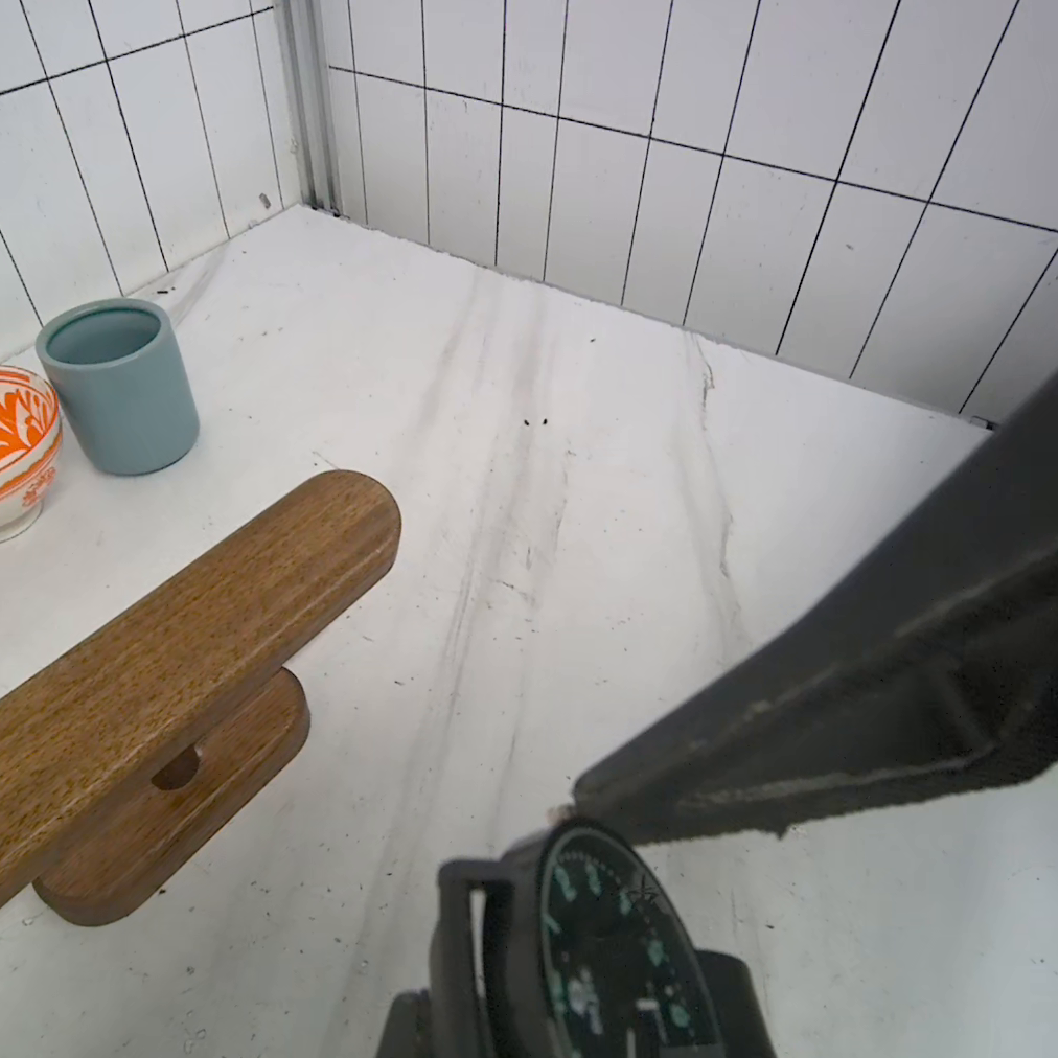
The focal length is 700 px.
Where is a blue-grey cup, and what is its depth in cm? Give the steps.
Position in the image: (133, 431)
Opposite edges: (63, 406), (183, 366)
Span in the image = sqrt((183 - 63)^2 + (406 - 366)^2) = 126 px
Physical span ≈ 7.1 cm
Distance = focal length * physical span / span in the image = 700 * 7.1 / 126 = 39.4 cm
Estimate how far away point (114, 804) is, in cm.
23.8
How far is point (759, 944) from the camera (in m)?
0.267
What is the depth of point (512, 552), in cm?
39.0
